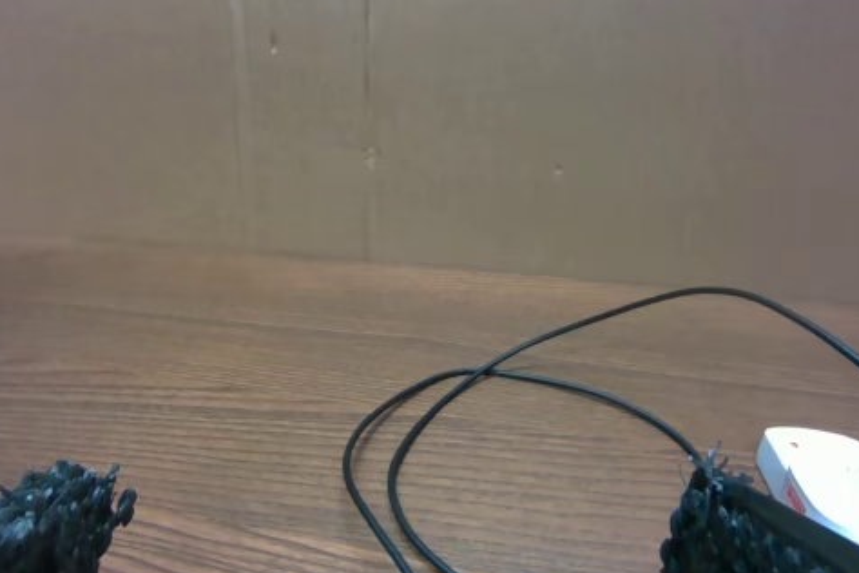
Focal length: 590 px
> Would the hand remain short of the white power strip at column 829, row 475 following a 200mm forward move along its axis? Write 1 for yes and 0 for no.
0
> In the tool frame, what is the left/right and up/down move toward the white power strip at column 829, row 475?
right: 21.2cm, down: 13.6cm
